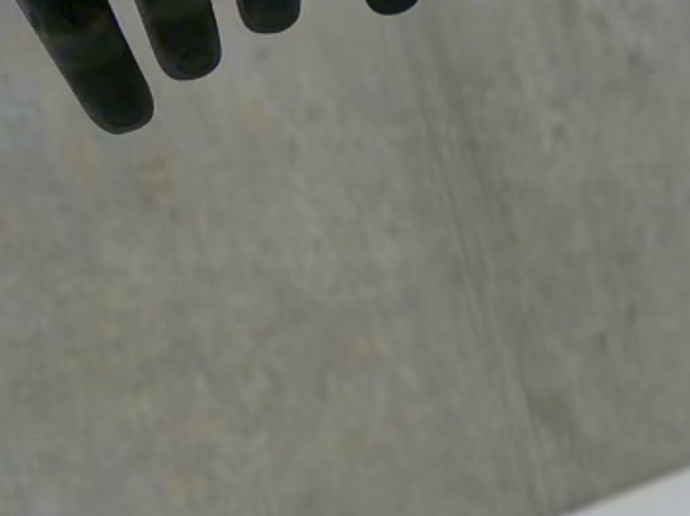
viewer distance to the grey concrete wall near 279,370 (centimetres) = 67
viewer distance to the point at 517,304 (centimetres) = 70
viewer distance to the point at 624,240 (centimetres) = 71
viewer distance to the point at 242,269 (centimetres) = 67
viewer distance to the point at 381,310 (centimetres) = 68
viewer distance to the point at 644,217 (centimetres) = 71
